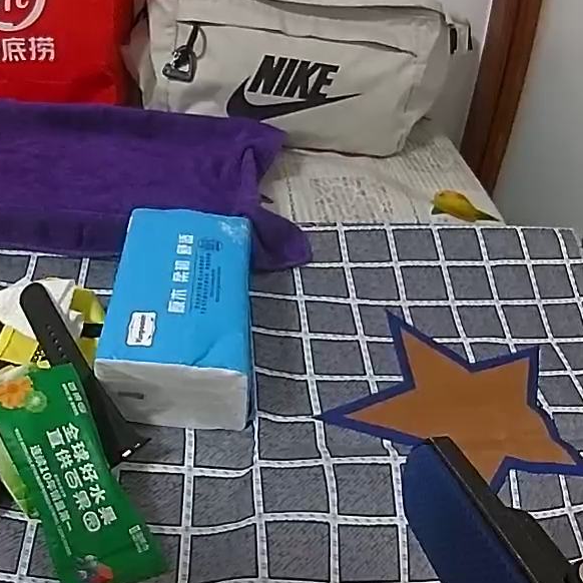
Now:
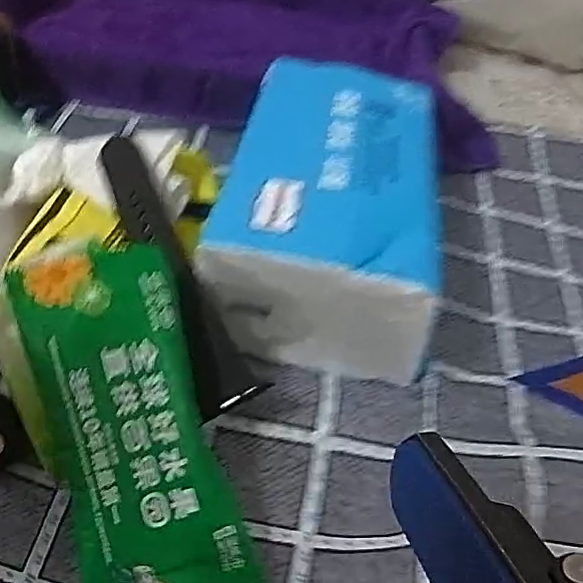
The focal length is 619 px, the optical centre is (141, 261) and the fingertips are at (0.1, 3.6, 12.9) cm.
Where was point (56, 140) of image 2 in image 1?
out of view
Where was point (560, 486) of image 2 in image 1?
[352, 480]
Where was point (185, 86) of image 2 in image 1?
[70, 231]
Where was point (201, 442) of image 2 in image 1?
[113, 479]
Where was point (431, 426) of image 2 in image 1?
[255, 453]
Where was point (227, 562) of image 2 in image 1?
[139, 547]
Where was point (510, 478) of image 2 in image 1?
[315, 479]
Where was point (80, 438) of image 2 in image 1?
[42, 484]
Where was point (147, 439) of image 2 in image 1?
[80, 480]
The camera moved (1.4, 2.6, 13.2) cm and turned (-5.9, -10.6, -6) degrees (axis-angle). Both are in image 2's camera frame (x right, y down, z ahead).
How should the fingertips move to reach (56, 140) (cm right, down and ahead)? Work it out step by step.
Match in image 1: out of view, so can't triangulate
Estimated depth ~ 27.9 cm
Right of the camera = (x - centre x) * depth / focal length = (56 - 141) * 27.9 / 619 = -3.8 cm
Down from the camera = (y - centre y) * depth / focal length = (140 - 261) * 27.9 / 619 = -5.5 cm
From the fingertips = (right, down, depth) - fingertips = (-3.8, -5.5, 27.9) - (0.1, 3.6, 12.9) = (-3.9, -9.1, 15.0) cm
Between the fingers? no
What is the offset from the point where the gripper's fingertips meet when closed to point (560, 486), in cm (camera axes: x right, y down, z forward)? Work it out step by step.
Match in image 1: (352, 480)
Lens distortion: too large to triangulate
Estimated depth ~ 17.5 cm
Right of the camera ~ 15.1 cm
Down from the camera ~ 8.1 cm
From the fingertips = (right, down, depth) - fingertips = (15.1, 8.1, 17.5) - (0.1, 3.6, 12.9) = (15.0, 4.5, 4.6) cm
Between the fingers? no
